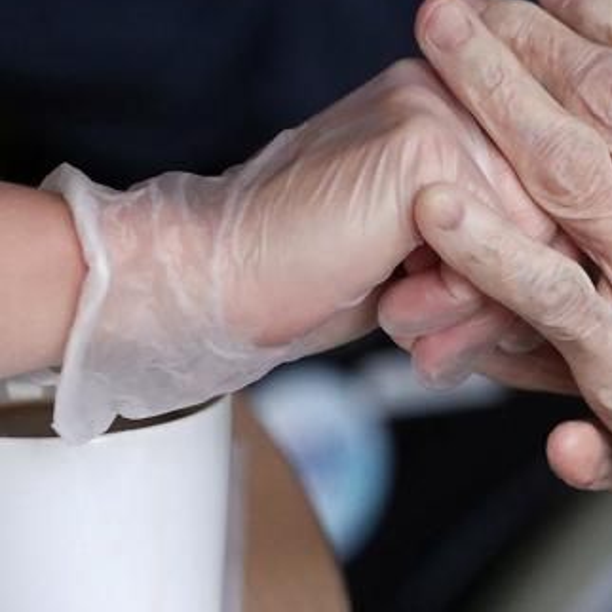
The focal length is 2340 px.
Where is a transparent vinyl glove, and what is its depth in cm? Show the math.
Position in the image: (263, 251)
Endpoints: (61, 373), (479, 130)
Apparent span = sqrt((479 - 61)^2 + (373 - 130)^2) = 484 px
Real span: about 14.5 cm
Depth = focal length * real span / apparent span = 2340 * 14.5 / 484 = 70.1 cm
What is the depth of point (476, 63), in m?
0.730
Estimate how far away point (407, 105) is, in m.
0.729
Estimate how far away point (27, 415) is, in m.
0.668
